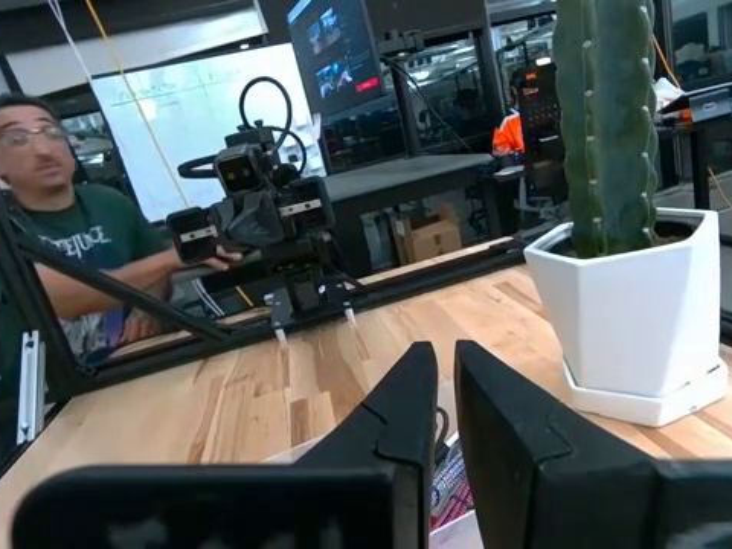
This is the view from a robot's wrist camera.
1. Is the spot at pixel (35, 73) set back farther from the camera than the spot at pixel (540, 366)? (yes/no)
Yes.
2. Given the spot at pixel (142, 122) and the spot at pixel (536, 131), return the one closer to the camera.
The spot at pixel (536, 131).
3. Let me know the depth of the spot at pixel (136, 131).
Approximately 3.14 metres.
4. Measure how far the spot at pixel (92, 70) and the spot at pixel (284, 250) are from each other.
Approximately 3.32 metres.
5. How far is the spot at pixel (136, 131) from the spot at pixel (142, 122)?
Approximately 0.07 metres.
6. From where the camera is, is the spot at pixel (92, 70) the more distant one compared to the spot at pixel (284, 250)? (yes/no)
Yes.
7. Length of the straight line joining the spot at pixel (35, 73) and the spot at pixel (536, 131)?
Approximately 3.13 metres.
